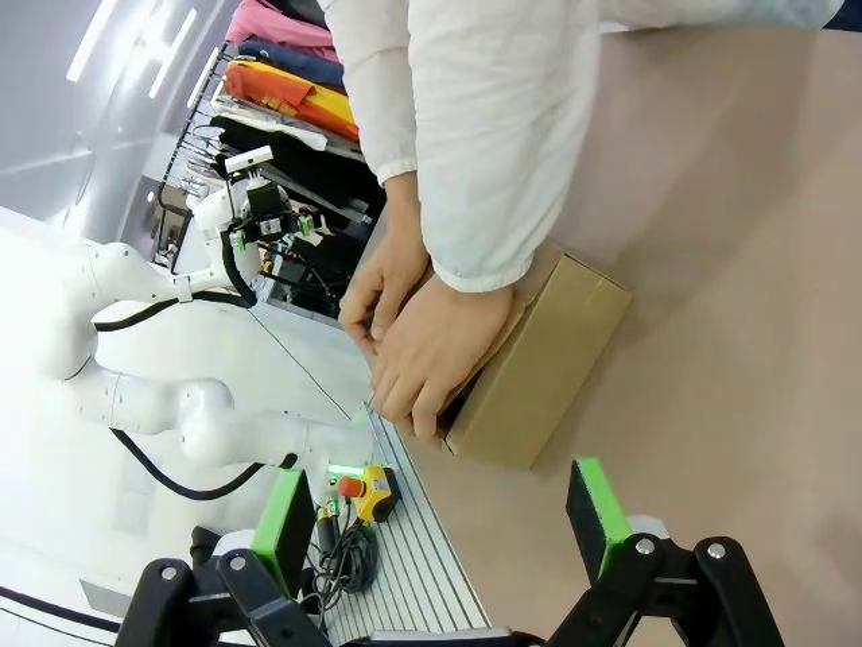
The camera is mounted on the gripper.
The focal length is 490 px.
Q: If you measured the box at pixel [507, 411] with a tape, what would you get along its longest side?
A: 17.8 centimeters
Q: i need the depth for the box at pixel [507, 411]
A: 38.4 centimeters
